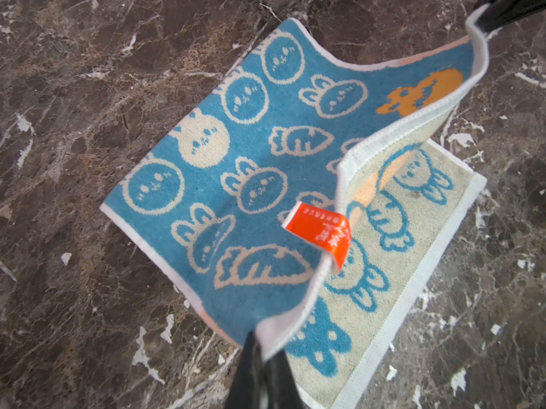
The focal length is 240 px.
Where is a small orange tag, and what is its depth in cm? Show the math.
Position in the image: (319, 225)
Endpoints: (312, 243), (339, 214)
Apparent size = √((339 - 312)² + (243 - 214)²) = 40 px
Real size ≈ 1.7 cm
Depth = focal length · real size / apparent size = 240 · 1.7 / 40 = 10.2 cm
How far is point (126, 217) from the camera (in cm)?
21.2
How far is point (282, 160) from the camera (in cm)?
22.8
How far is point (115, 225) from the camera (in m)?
0.222
